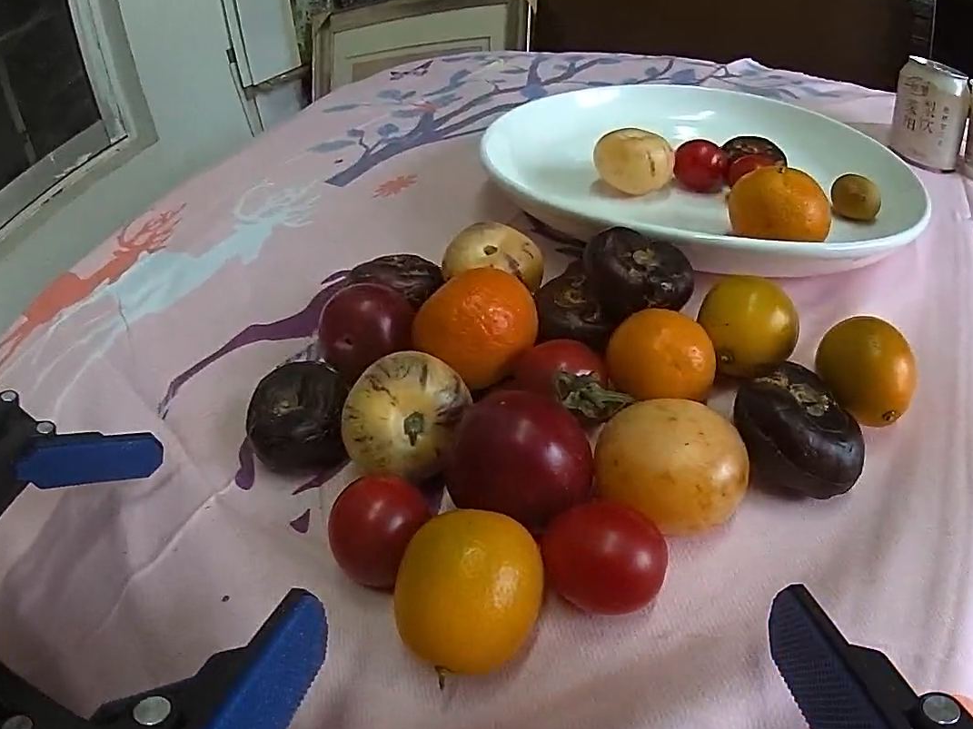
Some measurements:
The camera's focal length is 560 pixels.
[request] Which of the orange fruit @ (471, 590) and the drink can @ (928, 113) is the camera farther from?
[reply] The drink can.
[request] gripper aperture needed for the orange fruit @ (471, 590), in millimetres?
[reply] 35 mm.
